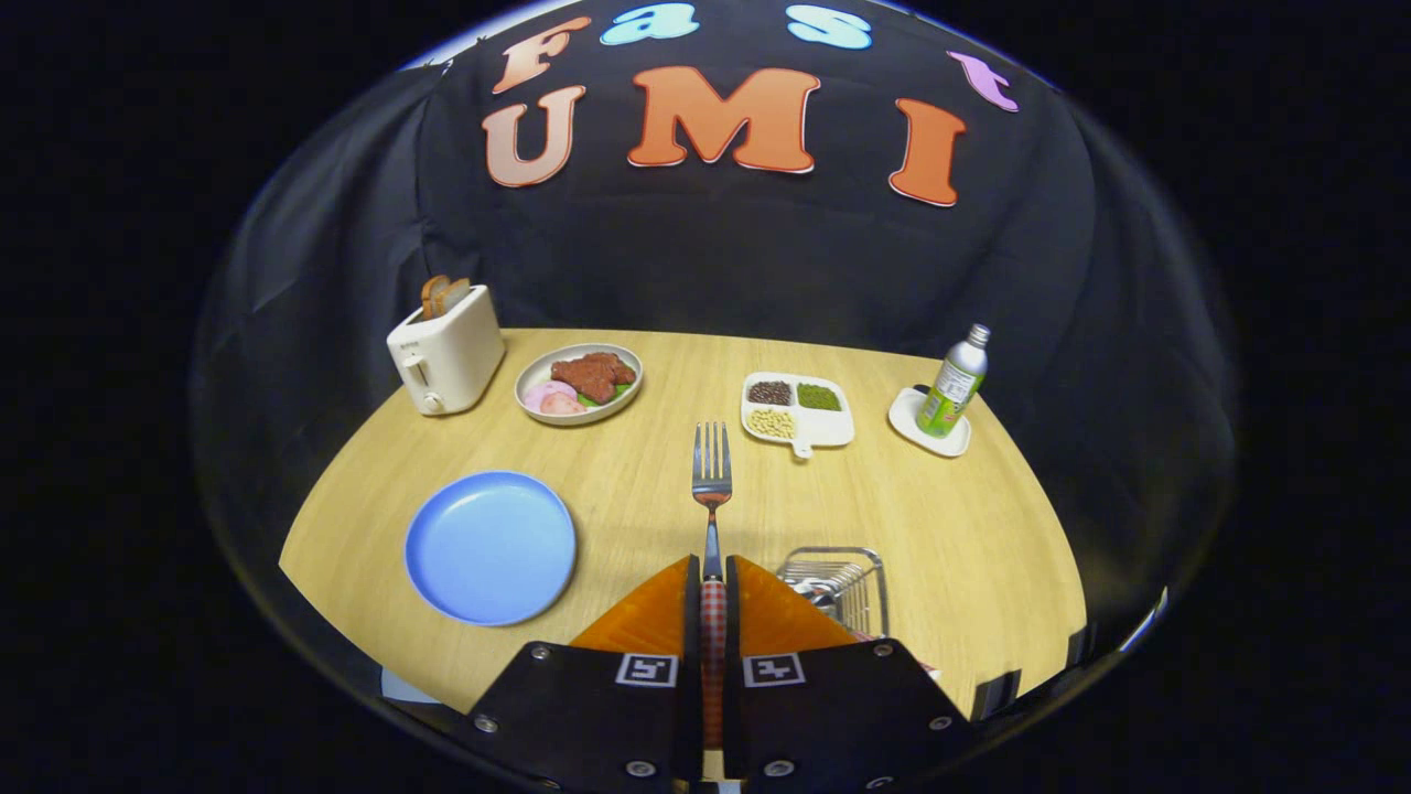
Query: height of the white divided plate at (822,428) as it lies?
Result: 17 mm.
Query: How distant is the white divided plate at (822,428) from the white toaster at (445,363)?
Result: 544 mm.
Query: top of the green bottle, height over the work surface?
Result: 183 mm.
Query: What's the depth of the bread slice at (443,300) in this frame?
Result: 405 mm.
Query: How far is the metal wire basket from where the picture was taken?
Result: 285 mm.
